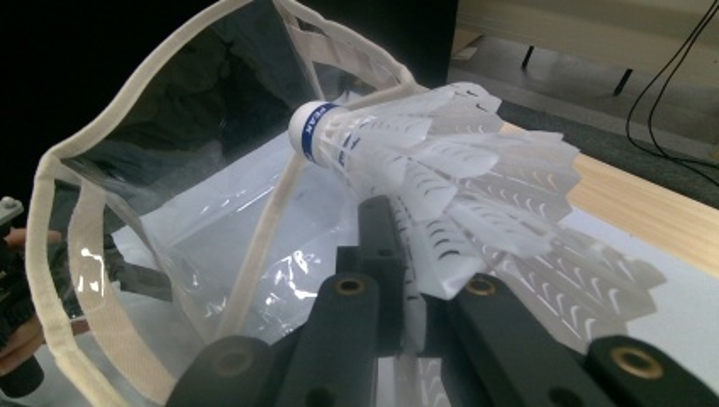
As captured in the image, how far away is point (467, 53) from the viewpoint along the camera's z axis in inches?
77.54

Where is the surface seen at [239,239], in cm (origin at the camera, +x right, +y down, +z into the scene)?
(-12.7, 4.0, 39.3)

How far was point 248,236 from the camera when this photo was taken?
39.3 cm

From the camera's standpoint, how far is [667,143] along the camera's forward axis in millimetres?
1339

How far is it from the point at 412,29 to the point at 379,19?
144 mm

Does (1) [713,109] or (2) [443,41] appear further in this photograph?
(1) [713,109]

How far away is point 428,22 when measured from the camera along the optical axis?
3.851 feet

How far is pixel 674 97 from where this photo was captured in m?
1.495

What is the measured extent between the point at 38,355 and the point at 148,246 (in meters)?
0.128

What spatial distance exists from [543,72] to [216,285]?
6.121ft

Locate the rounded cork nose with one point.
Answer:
[311, 128]

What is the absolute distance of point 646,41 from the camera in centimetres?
114.9

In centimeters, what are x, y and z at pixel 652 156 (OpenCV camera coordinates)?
(104.9, -16.4, 130.9)

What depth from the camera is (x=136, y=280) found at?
26.7 cm

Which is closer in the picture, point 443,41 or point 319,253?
point 319,253

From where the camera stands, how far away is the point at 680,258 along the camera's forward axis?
0.336 m

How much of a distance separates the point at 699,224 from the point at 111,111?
1.662 ft

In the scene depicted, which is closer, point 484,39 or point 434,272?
point 434,272
